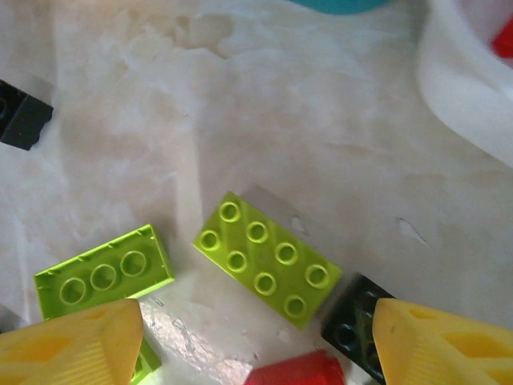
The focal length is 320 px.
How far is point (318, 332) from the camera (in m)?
0.150
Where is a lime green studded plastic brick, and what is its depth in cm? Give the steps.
Pixel: (291, 277)
Opposite edges: (209, 219), (323, 301)
Size in pixels = sqrt((323 - 209)^2 + (301 - 219)^2) = 140 px
Actual size: about 6.3 cm
Depth = focal length * actual size / size in pixels = 320 * 6.3 / 140 = 14.4 cm
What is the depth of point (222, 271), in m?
0.164
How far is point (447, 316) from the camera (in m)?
0.077
